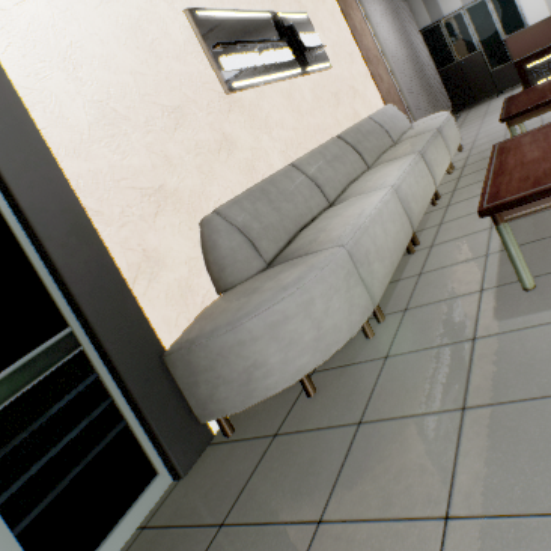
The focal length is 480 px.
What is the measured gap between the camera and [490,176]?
113 inches

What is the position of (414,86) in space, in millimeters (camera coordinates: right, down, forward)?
(2659, -3614, 8515)

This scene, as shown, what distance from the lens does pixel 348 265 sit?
9.39 ft

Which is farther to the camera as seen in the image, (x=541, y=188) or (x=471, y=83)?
(x=471, y=83)

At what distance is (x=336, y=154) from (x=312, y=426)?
2.99 m

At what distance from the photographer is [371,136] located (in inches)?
220

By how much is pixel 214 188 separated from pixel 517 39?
6.81m

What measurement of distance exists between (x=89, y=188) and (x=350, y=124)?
156 inches

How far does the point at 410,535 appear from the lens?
5.52 feet

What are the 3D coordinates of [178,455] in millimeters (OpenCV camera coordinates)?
(-482, 892, 2741)

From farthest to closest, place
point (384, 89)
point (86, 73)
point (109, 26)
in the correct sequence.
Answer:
point (384, 89), point (109, 26), point (86, 73)

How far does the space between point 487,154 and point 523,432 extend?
16.1 feet

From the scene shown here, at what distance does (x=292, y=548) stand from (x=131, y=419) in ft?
3.66

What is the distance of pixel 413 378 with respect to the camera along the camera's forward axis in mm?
2414

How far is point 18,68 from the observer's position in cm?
252

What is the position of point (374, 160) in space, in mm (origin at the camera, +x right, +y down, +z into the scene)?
(1135, -1334, 5288)

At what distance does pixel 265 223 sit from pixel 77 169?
1.26 meters

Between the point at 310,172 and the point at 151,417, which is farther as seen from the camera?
the point at 310,172

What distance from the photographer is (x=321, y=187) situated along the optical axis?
4159 mm

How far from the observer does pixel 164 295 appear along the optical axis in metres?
2.94

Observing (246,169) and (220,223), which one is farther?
(246,169)

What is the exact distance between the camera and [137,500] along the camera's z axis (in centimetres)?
261

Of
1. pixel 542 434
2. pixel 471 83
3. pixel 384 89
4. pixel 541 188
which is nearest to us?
pixel 542 434
